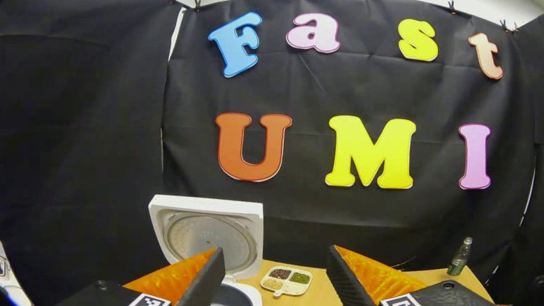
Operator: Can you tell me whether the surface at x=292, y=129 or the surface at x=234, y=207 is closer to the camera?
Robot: the surface at x=234, y=207
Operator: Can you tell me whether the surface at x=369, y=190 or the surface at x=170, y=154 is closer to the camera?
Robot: the surface at x=369, y=190
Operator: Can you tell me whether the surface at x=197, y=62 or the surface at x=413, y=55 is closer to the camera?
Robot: the surface at x=413, y=55
